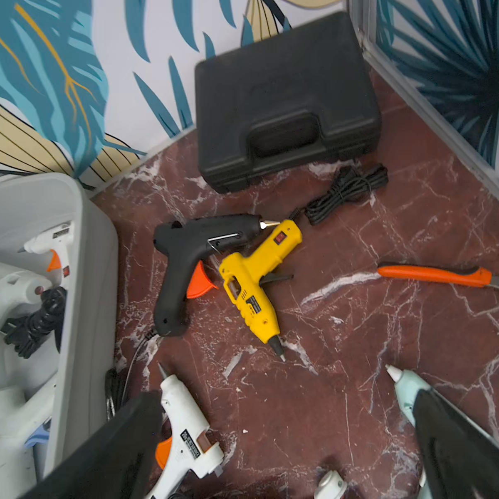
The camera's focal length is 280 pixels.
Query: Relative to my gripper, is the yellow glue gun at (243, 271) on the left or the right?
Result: Left
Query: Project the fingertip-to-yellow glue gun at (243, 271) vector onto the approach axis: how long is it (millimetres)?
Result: 233 mm
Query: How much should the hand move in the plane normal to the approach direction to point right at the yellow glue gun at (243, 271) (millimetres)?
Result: 54 mm left; 92 mm down
